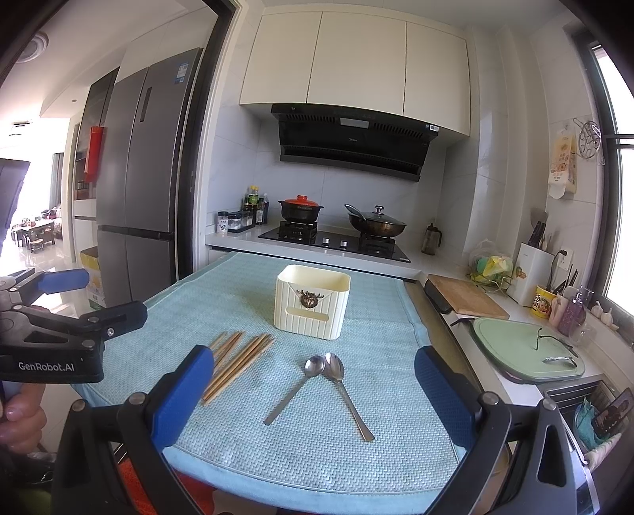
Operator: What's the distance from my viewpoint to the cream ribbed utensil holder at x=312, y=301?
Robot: 51.7 centimeters.
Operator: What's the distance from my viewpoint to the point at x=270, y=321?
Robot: 59.1 centimeters.
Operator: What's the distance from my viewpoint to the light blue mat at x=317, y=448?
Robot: 27.5 centimeters.
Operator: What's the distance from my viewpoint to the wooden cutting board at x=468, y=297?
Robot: 68.4 centimeters.
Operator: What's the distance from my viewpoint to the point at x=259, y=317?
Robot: 60.3 centimeters.
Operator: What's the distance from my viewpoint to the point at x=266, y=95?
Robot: 102.9 centimeters.
